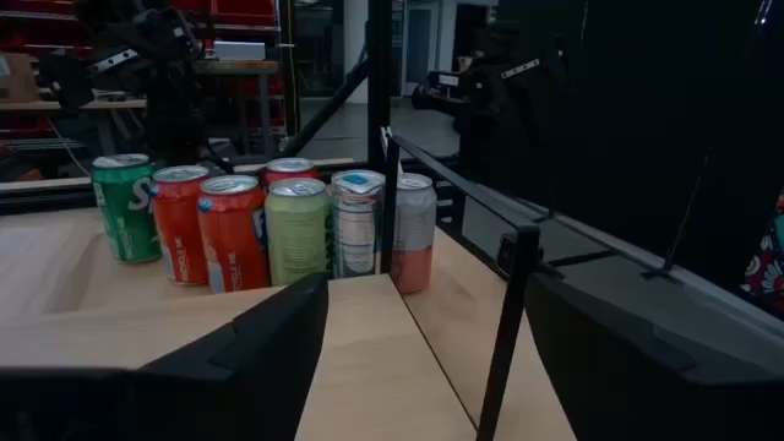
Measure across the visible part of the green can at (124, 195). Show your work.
Actual size ≈ 12.9 cm
Edge pixels: (121, 154), (130, 263)
Apparent size = √((130 − 121)² + (263 − 154)²) = 109 px
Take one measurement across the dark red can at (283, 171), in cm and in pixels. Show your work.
Actual size ≈ 5.5 cm
Edge pixels: (265, 175), (313, 165)
Apparent size = √((313 − 265)² + (175 − 165)²) = 49 px
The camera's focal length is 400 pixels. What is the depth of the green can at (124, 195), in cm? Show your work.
Depth = focal length × actual size / apparent size = 400 × 12.9 / 109 = 47.3 cm
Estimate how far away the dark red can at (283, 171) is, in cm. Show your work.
Depth = focal length × actual size / apparent size = 400 × 5.5 / 49 = 44.9 cm
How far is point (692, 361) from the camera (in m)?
0.061
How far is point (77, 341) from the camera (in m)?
0.291
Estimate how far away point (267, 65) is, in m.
2.528
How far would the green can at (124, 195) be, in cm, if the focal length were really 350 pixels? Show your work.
Depth = focal length × actual size / apparent size = 350 × 12.9 / 109 = 41.4 cm
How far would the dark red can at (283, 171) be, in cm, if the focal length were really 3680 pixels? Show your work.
Depth = focal length × actual size / apparent size = 3680 × 5.5 / 49 = 413.1 cm
